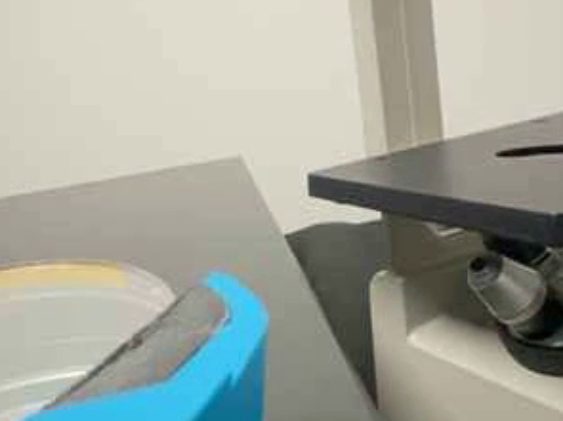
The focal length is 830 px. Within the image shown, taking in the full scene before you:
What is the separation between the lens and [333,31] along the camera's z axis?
0.852 meters

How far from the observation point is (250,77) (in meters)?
0.846

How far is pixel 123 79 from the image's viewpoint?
0.826 metres

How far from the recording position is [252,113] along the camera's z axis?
85.2 centimetres

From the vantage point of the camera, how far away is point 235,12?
0.834 metres

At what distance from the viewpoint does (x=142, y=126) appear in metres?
0.836

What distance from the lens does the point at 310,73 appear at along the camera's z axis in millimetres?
856

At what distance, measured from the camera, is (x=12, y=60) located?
0.808 m

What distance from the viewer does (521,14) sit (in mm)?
822
